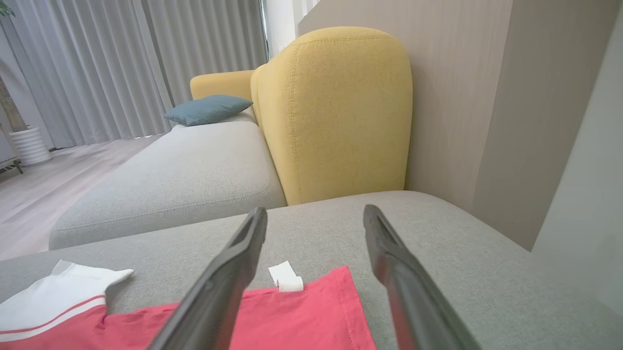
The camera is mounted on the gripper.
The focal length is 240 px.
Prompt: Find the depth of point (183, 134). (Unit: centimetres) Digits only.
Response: 120.8

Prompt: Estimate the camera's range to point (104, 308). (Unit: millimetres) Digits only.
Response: 239

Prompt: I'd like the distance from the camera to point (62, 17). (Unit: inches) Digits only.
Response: 100.2

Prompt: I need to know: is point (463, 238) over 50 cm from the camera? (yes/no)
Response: no

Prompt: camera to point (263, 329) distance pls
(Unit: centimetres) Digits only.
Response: 21.5

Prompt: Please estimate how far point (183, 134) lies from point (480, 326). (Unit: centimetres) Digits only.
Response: 134.8

